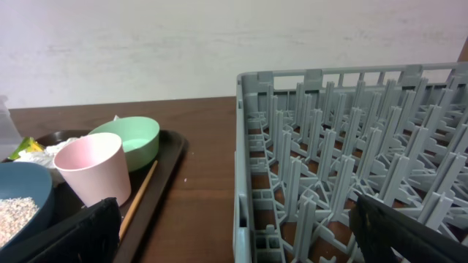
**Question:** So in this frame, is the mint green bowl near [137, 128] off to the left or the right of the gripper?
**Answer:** left

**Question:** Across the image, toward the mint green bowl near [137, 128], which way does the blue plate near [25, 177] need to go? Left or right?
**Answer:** right

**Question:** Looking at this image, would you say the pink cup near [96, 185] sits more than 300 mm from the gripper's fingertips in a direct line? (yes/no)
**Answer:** no

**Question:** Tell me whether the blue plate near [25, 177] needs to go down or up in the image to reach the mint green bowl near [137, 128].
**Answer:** up

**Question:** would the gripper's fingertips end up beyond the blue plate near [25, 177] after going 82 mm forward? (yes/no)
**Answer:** no

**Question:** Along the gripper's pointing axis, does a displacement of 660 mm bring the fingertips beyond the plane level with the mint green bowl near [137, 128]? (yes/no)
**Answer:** yes

